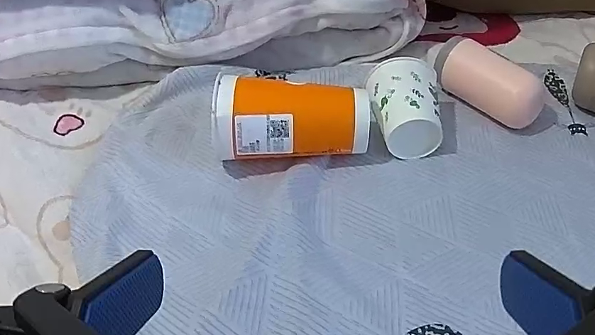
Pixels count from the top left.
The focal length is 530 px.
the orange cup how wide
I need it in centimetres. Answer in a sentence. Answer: The real-world width of the orange cup is close to 6.4 centimeters.
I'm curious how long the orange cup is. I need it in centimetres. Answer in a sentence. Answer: In the real world, the longest dimension of the orange cup is about 13.6 centimeters.
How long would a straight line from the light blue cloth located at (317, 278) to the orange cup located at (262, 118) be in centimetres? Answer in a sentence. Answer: Measured in 3D, the distance from the light blue cloth located at (317, 278) to the orange cup located at (262, 118) is 14.3 centimeters.
